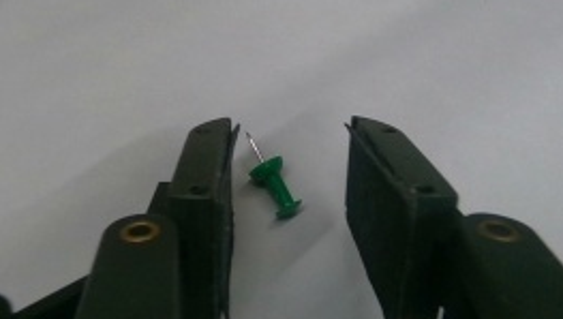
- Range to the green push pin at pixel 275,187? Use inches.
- ~4.6 in.
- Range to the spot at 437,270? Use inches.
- ~3.0 in.
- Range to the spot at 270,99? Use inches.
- ~5.1 in.
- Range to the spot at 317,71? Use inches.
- ~5.3 in.
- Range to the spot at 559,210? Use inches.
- ~5.1 in.
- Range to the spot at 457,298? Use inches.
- ~2.8 in.
